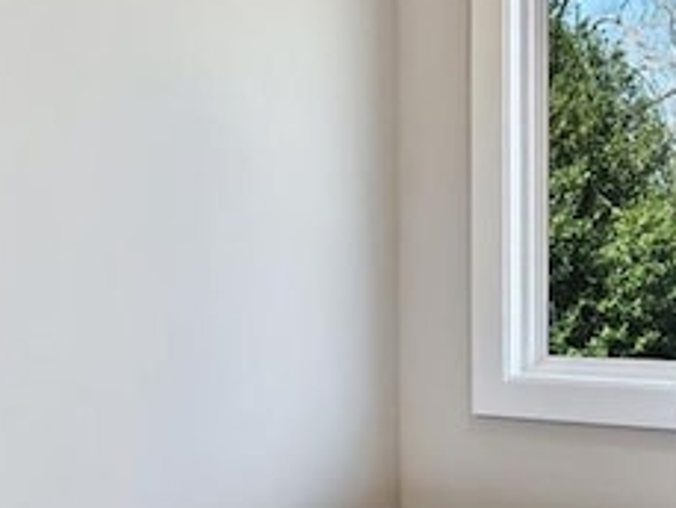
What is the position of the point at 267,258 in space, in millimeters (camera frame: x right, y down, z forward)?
(-146, 12, 2168)

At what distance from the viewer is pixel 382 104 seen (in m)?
2.51

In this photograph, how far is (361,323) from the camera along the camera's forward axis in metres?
2.43

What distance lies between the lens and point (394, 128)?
8.33 ft

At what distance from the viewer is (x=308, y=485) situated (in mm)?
2262

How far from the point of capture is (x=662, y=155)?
229cm

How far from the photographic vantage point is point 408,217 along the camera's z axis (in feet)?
8.29

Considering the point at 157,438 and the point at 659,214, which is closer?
the point at 157,438

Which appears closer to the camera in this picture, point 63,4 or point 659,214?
point 63,4

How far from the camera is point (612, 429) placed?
2179 mm

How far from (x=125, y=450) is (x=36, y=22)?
2.56 ft

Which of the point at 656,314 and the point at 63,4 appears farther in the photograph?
the point at 656,314

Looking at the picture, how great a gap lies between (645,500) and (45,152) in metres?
1.48

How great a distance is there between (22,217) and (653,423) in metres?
1.39

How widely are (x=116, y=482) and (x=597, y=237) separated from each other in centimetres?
129

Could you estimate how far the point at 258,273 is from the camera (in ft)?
7.03

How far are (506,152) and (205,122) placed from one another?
2.50 ft

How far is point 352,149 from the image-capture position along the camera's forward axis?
2.41 metres

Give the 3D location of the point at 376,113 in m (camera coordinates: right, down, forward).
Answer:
(0.11, -0.36, 2.49)

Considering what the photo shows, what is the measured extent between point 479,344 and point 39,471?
109cm

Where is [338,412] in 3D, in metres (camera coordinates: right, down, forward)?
(0.01, 0.39, 2.35)
